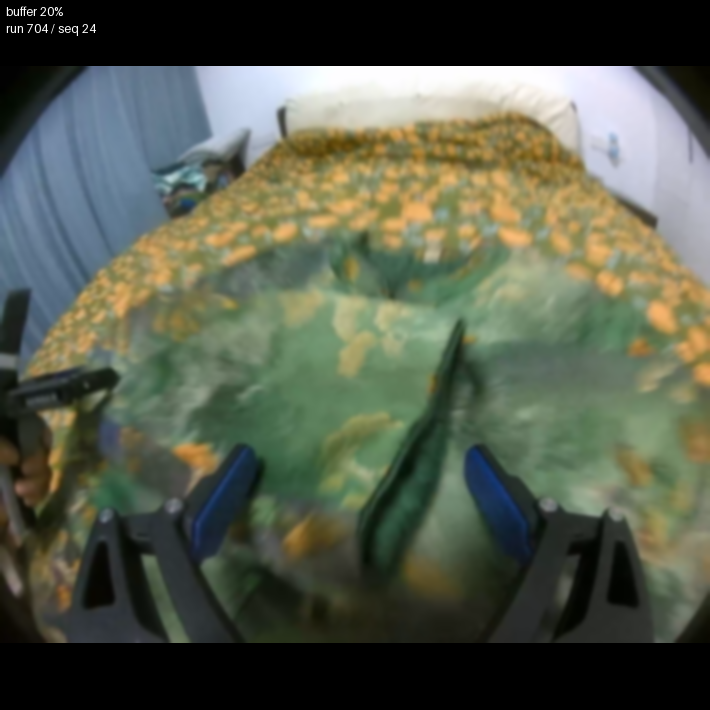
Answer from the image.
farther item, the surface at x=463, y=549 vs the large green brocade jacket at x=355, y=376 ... large green brocade jacket at x=355, y=376
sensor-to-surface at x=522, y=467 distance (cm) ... 11
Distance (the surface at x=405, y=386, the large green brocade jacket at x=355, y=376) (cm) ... 3
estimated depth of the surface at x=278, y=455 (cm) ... 13
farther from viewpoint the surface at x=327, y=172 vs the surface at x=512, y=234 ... surface at x=327, y=172
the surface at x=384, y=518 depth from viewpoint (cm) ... 10
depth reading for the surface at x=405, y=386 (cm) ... 14
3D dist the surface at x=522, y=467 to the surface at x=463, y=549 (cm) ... 5
